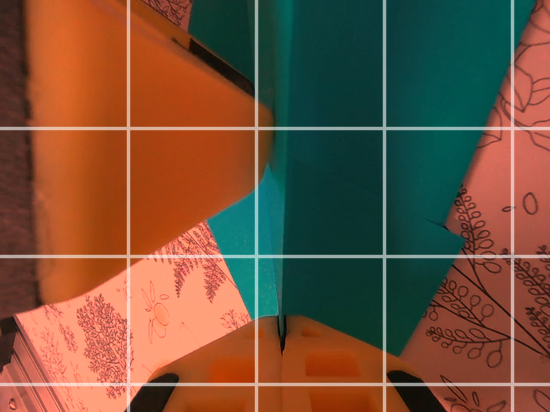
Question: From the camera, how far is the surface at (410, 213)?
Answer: about 8.1 centimetres

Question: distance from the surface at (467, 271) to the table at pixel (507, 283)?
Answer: about 0.8 centimetres

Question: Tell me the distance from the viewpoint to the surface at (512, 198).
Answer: about 7.1 centimetres

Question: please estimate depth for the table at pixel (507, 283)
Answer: about 7.4 centimetres

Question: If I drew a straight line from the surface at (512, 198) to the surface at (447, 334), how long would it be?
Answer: about 3.6 centimetres

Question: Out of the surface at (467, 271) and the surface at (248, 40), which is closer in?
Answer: the surface at (467, 271)

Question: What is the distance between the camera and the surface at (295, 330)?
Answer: about 8.0 centimetres

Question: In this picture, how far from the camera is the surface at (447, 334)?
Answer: about 8.3 centimetres

